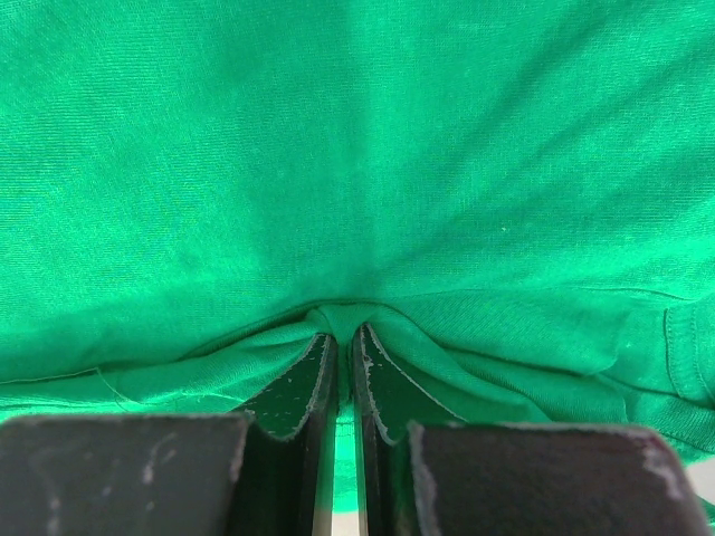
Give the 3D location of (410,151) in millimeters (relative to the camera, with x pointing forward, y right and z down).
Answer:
(115, 14, -32)

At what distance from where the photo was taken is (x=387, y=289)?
138mm

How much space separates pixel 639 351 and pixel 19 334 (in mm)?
217

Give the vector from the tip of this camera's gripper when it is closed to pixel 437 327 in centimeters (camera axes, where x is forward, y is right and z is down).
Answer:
(0.1, 3.1, -0.1)

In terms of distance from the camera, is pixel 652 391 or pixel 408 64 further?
pixel 652 391

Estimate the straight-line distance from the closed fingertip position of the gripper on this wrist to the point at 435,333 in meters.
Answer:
0.031

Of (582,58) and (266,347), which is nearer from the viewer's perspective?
(582,58)

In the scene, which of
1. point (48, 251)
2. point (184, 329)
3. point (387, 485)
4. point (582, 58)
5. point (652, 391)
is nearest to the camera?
point (387, 485)

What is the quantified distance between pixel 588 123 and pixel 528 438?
3.86 inches

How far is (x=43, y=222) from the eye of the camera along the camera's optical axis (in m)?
0.120

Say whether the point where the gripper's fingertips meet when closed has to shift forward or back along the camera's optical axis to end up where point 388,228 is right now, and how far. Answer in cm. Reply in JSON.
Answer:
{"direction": "back", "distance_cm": 2.2}

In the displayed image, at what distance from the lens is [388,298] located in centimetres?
14.0

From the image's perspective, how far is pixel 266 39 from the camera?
0.317ft

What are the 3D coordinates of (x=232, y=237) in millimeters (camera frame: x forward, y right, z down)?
(127, -36, -10)

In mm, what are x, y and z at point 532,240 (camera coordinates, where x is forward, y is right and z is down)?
(120, 48, -9)

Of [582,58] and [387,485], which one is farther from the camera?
[582,58]

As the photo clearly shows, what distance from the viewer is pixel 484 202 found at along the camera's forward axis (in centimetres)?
12.0

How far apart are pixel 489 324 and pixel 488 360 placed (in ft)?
0.055

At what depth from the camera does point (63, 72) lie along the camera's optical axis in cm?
9.9

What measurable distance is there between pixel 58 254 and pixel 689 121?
16.9 centimetres

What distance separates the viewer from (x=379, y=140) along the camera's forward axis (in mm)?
113

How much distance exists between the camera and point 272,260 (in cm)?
13.2

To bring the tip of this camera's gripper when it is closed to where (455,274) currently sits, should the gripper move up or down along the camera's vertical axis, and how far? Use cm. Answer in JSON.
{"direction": "up", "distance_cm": 1.9}

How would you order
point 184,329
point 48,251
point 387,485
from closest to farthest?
1. point 387,485
2. point 48,251
3. point 184,329

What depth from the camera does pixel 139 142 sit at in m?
0.109

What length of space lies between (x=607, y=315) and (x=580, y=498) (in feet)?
0.457

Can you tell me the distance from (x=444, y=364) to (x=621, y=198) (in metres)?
0.076
